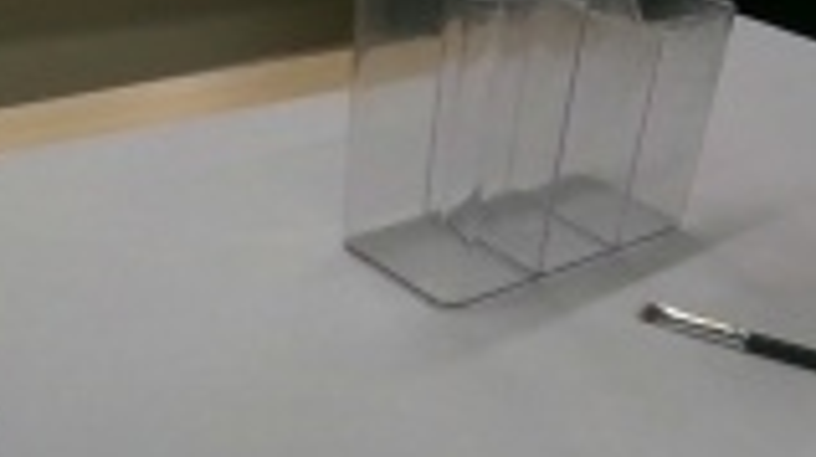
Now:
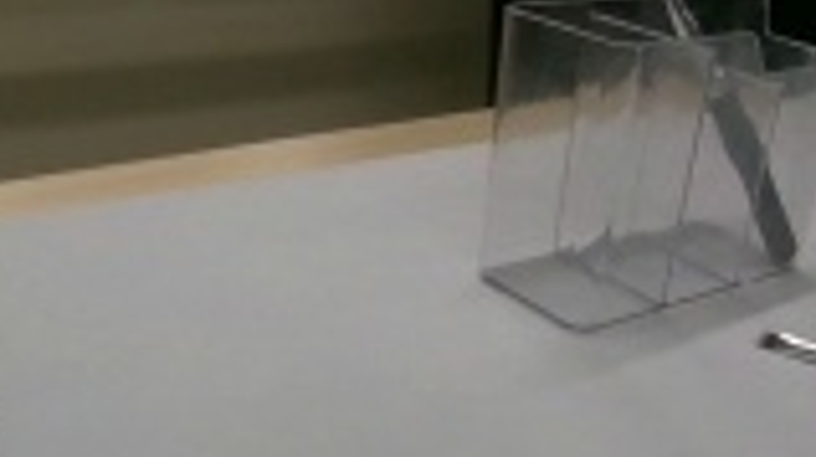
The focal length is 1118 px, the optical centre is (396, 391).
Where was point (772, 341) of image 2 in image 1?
[654, 314]
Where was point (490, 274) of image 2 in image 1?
[353, 243]
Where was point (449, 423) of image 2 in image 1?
[299, 424]
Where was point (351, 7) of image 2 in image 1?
out of view
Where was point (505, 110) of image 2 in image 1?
[363, 62]
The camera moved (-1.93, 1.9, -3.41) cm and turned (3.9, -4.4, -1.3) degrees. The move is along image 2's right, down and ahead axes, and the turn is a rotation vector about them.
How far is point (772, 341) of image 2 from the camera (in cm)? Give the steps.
Match in image 1: (654, 314)
Lens distortion: small
Without the rotation = (654, 314) rotated by (-3.9, 4.4, 1.3) degrees = (746, 396)
Disparity in y = 396 - 341 = 55 px
Pixels from centre = 396 - 391 = 5 px
Depth = (focal length × move down - pixels from centre × move ahead) / disparity = (1118 × 1.9 - 5 × (-3.41)) / 55 = (2124.2 - (-17.05)) / 55 = 2141.25 / 55 = 38.9 cm
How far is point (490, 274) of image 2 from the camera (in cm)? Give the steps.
Match in image 1: (353, 243)
Lens distortion: small
Without the rotation = (353, 243) rotated by (-3.9, 4.4, 1.3) degrees = (441, 320)
Disparity in x = 441 - 490 = -49 px
Pixels from centre = 441 - 396 = 45 px
Depth = (focal length × move right - pixels from centre × move ahead) / disparity = (1118 × (-1.93) - 45 × (-3.41)) / (-49) = (-2157.74 - (-153.45)) / (-49) = -2004.29 / (-49) = 40.9 cm
